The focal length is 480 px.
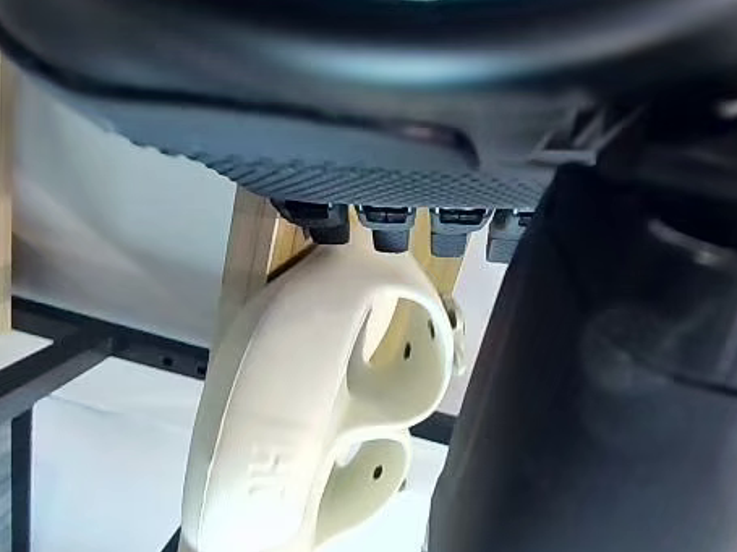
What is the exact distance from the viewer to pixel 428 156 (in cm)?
6.2

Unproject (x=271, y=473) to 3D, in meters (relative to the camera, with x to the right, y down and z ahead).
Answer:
(-0.028, 0.057, 0.139)

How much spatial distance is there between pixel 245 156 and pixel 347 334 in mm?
90

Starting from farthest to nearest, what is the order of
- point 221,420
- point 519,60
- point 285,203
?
1. point 221,420
2. point 285,203
3. point 519,60

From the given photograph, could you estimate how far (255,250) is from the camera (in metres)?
0.138

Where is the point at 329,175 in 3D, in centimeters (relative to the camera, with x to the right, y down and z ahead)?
(-0.6, -1.5, 7.5)

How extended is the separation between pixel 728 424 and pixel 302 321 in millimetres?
114

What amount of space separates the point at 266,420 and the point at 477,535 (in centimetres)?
8.8

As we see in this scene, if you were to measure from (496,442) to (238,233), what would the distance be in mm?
98

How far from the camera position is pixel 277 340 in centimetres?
13.7

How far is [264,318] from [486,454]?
9.0 centimetres

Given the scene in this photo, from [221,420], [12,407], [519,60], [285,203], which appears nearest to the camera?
[519,60]

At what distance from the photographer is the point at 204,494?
0.428ft

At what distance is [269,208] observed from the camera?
13.2 centimetres

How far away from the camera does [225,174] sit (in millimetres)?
77

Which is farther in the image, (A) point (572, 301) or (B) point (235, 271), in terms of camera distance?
(B) point (235, 271)

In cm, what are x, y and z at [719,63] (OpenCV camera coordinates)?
(3.2, -1.9, 4.2)

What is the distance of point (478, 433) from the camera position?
0.061m

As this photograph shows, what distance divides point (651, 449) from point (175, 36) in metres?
0.060

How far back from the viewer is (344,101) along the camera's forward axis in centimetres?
5.3

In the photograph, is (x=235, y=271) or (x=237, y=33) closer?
(x=237, y=33)

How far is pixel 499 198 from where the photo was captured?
0.246ft
